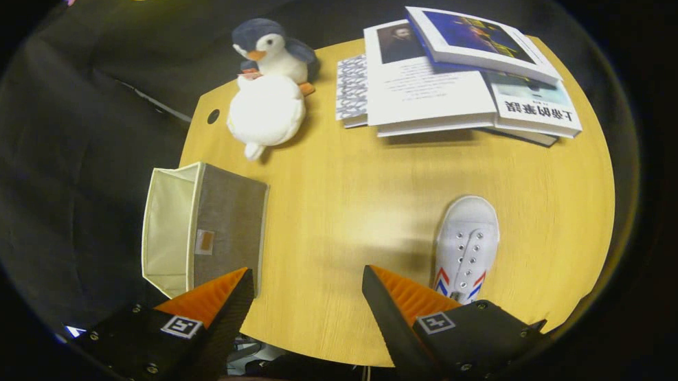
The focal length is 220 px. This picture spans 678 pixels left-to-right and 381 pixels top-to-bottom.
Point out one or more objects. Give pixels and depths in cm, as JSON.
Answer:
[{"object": "plush penguin", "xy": [269, 88], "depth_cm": 34.6}, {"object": "storage box", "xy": [203, 228], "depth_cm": 27.5}, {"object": "white shoe", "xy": [468, 246], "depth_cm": 24.1}]

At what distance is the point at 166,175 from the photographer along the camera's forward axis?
0.380m

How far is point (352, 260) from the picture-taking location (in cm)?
34.2

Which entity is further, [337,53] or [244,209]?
[337,53]

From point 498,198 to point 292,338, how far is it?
453 mm

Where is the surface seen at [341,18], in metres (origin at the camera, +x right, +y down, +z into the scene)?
(0.024, -0.456, 0.375)

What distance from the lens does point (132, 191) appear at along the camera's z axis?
2.227 ft

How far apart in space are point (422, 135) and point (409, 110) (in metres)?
0.096

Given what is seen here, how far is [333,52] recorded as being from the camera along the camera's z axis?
46.2 centimetres

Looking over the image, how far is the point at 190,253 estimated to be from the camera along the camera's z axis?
9.75 inches

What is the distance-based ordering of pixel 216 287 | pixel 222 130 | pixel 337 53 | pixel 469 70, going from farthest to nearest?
pixel 222 130, pixel 337 53, pixel 469 70, pixel 216 287

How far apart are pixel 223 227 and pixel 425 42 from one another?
431 mm

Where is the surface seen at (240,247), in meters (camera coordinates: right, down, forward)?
(-0.165, 0.114, 0.349)

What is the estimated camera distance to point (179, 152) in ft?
2.977

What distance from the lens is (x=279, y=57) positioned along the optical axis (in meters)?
0.343

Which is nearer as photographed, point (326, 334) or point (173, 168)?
point (326, 334)

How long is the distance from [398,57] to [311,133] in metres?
0.232

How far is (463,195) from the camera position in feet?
0.991
